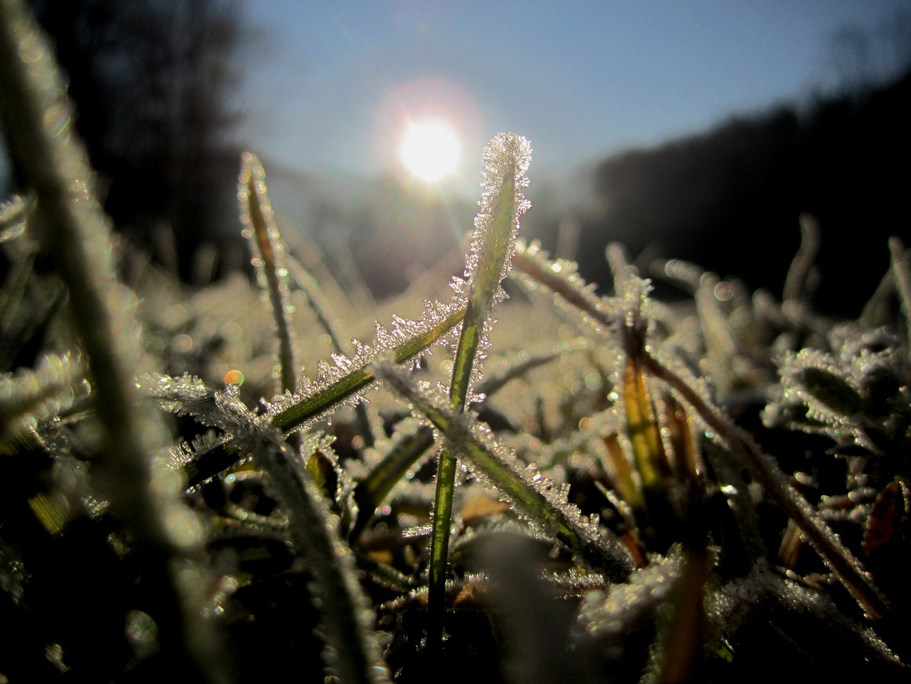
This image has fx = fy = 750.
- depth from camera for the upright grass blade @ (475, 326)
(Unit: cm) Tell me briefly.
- It's about 6.6 centimeters away.
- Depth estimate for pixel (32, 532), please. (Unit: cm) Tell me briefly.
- Looks like 6.0 centimeters.
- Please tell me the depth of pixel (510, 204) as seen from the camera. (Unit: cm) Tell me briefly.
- Close to 6.4 centimeters.
